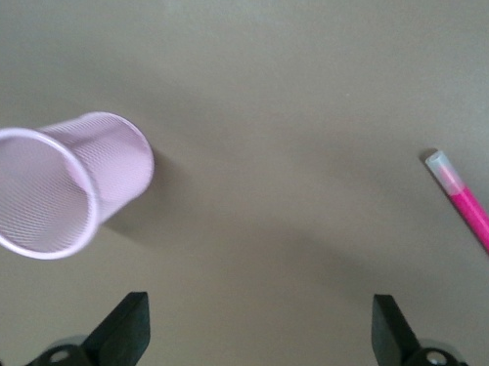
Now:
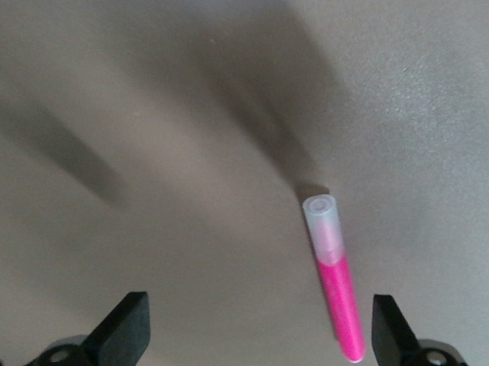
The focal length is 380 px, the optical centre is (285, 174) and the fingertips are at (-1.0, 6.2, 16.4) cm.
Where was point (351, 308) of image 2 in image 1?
out of view
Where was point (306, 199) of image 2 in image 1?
[426, 159]
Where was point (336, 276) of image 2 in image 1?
[466, 201]
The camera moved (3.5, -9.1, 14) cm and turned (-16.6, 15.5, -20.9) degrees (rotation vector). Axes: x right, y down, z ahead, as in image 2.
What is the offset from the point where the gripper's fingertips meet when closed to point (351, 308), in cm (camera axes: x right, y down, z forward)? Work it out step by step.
Match in image 1: out of view, so can't triangulate
Estimated depth ≈ 22.5 cm
Right of the camera = (x − centre x) × depth / focal length = (351 − 285) × 22.5 / 380 = 3.9 cm
Down from the camera = (y − centre y) × depth / focal length = (308 − 174) × 22.5 / 380 = 7.9 cm
Offset = (right, down, depth) − fingertips = (3.9, 7.9, 22.5) − (-1.0, 6.2, 16.4) = (4.9, 1.7, 6.1) cm
Would the fingertips close on that exact spot? no
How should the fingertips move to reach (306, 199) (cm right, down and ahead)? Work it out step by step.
Match in image 1: (426, 159)
Lens distortion: small
Without the rotation = (426, 159) rotated by (16.6, -15.5, 20.9) degrees = (338, 84)
Shift in y = 84 − 199 = -115 px
Pixels from centre = 84 − 174 = -90 px
Depth = (focal length × move down − pixels from centre × move ahead) / shift = (380 × (-9.1) − (-90) × 14) / (-115) = (-3458 − (-1260)) / (-115) = -2198 / (-115) = 19.1 cm
Right of the camera = (x − centre x) × depth / focal length = (306 − 285) × 19.1 / 380 = 1.1 cm
Down from the camera = (y − centre y) × depth / focal length = (199 − 174) × 19.1 / 380 = 1.3 cm
Offset = (right, down, depth) − fingertips = (1.1, 1.3, 19.1) − (-1.0, 6.2, 16.4) = (2.1, -4.9, 2.7) cm
Would the fingertips close on that exact spot? no
